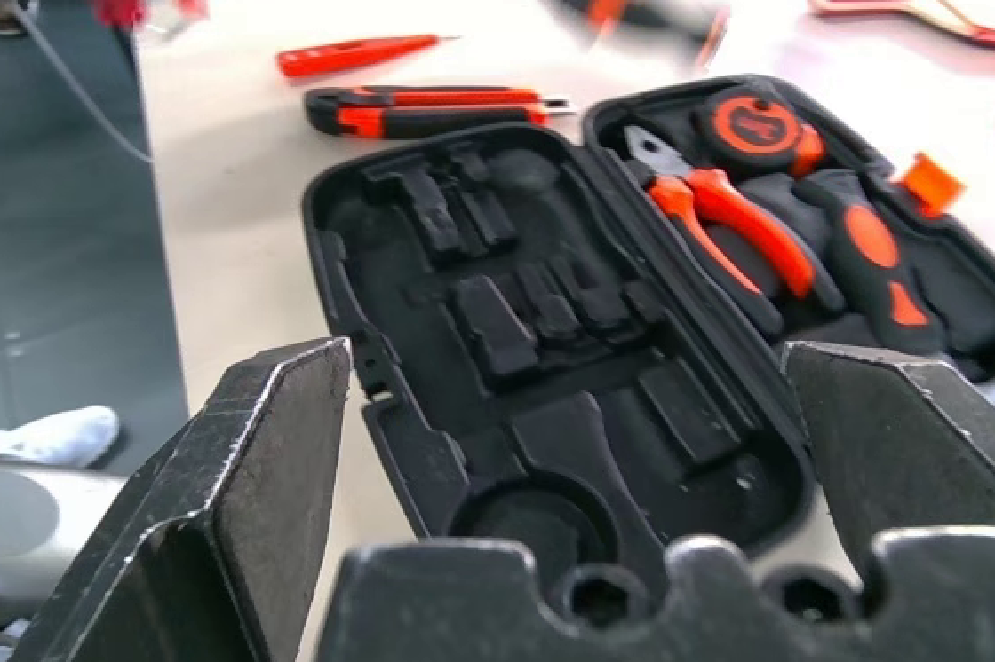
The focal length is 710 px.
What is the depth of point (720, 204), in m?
0.335
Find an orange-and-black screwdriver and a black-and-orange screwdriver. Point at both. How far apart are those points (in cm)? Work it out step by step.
Orange-and-black screwdriver: at (864, 260), depth ≈ 30.9 cm
Black-and-orange screwdriver: at (356, 112), depth ≈ 37.4 cm
Offset across the image ≈ 25.3 cm
Depth offset = 37.4 - 30.9 = 6.5 cm
Total distance = sqrt(offset across the image^2 + depth offset^2) = sqrt(25.3^2 + 6.5^2) = 26.1 cm
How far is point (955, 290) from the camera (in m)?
0.307
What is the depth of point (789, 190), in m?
0.351
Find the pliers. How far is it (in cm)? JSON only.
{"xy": [692, 194], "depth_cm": 33.2}
